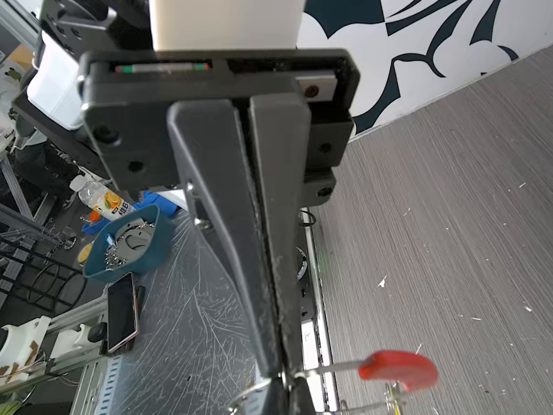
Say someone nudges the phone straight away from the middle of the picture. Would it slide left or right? Left
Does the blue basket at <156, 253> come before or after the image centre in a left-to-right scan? Before
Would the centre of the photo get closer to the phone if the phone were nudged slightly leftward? No
